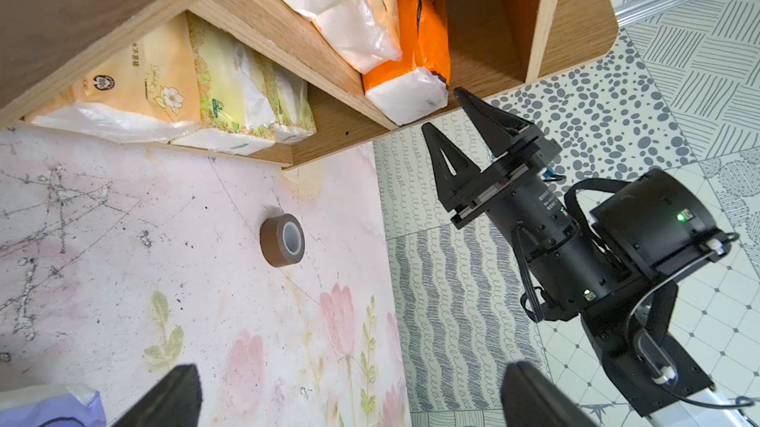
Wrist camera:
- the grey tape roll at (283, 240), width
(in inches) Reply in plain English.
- From the image, the width of the grey tape roll at (283, 240) is estimated at 2.2 in.
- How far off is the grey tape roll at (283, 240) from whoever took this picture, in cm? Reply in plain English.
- The camera sees the grey tape roll at (283, 240) at a depth of 40.7 cm.
